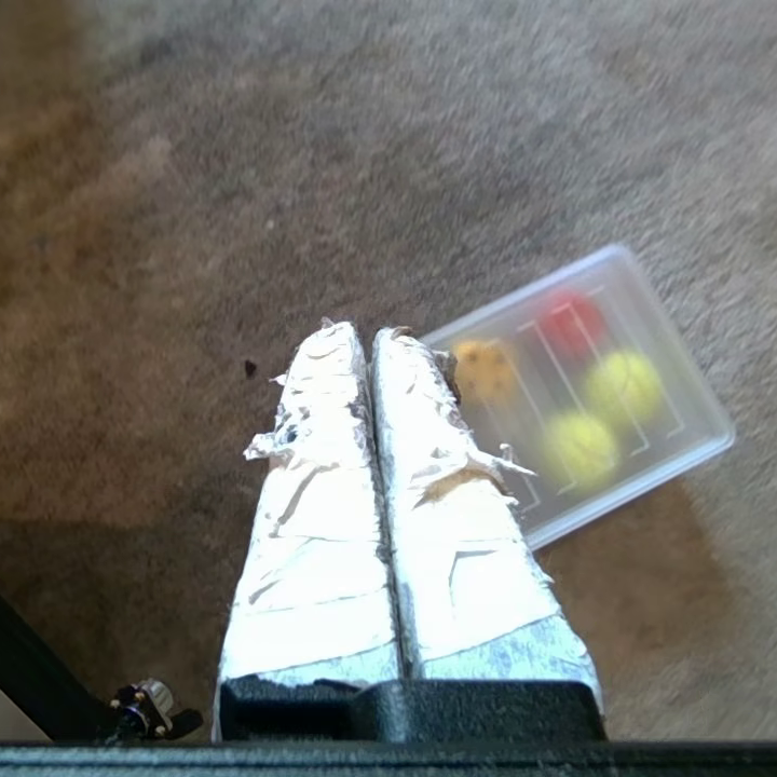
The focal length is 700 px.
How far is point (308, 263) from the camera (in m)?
0.63
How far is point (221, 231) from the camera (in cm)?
63.9
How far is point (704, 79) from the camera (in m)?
0.66
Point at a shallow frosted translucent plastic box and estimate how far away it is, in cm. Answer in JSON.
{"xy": [584, 390], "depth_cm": 56.6}
